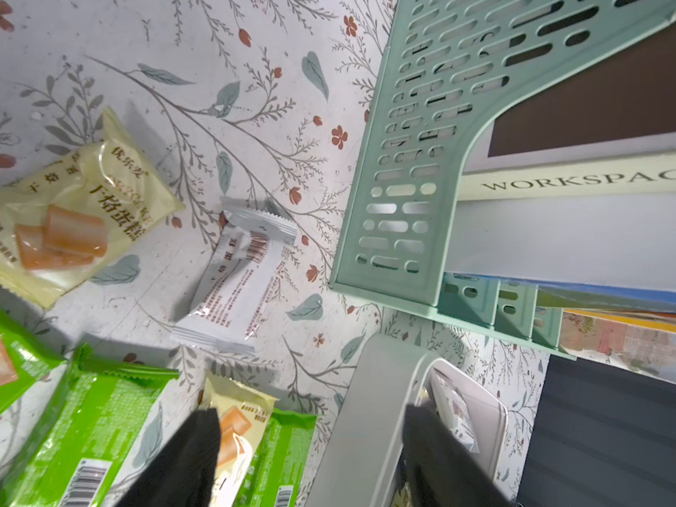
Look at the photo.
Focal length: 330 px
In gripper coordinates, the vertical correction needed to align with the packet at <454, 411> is 8 inches down.
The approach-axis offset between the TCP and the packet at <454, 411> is 6 inches.
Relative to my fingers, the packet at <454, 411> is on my right.
